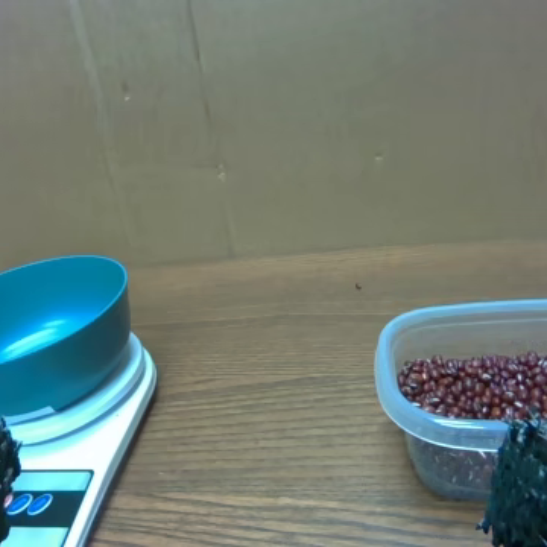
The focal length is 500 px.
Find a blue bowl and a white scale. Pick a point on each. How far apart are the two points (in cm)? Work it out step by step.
Blue bowl: pixel (32, 312), depth ≈ 44.4 cm
White scale: pixel (76, 439), depth ≈ 34.6 cm
Difference in the image plane ≈ 11.2 cm
Depth difference = 44.4 - 34.6 = 9.8 cm
Straight-line distance = sqrt(difference in the image plane^2 + depth difference^2) = sqrt(11.2^2 + 9.8^2) = 14.9 cm
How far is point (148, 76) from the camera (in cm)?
57.7
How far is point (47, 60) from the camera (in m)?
0.588
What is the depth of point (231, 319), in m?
0.511
